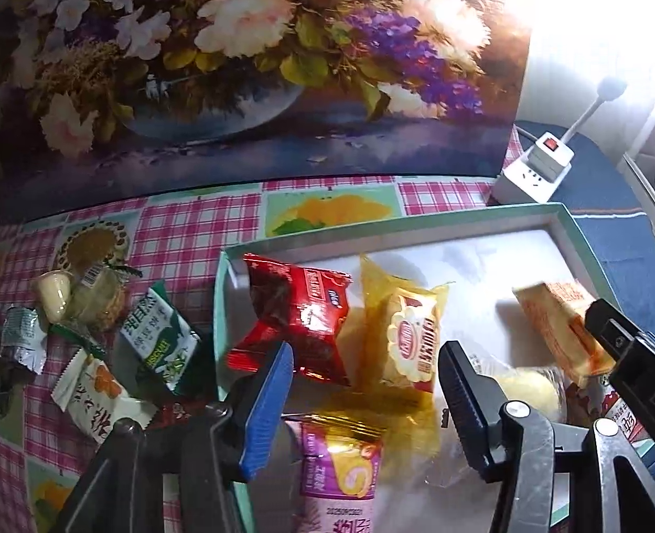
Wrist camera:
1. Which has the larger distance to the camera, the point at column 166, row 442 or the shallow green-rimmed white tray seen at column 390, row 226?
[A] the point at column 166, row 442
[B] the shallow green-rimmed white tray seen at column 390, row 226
B
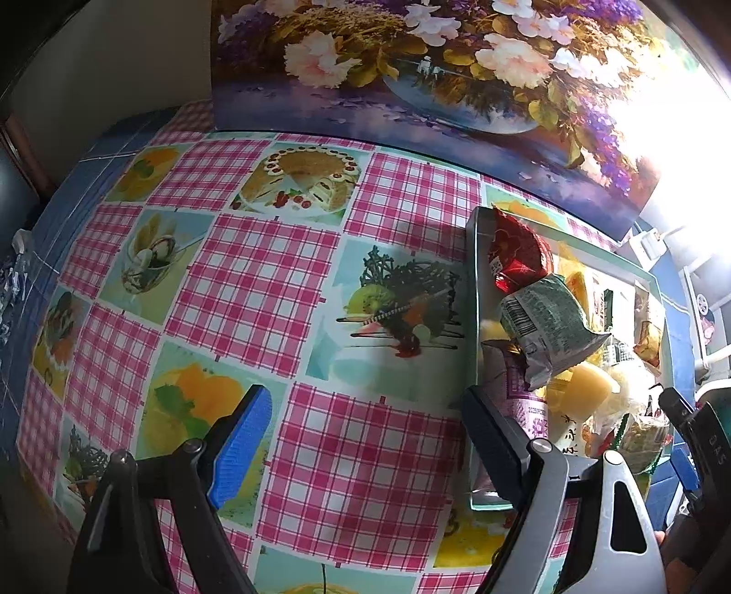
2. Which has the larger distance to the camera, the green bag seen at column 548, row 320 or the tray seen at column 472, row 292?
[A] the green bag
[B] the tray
B
